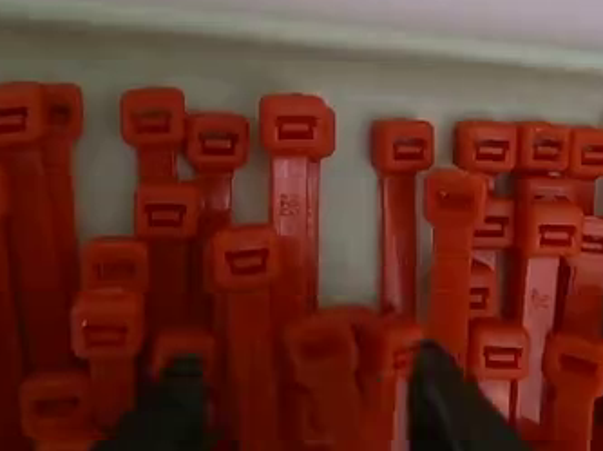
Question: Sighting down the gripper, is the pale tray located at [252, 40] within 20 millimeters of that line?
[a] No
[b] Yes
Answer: a

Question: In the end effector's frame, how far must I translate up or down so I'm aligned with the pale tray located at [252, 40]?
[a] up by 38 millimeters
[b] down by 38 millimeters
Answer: a

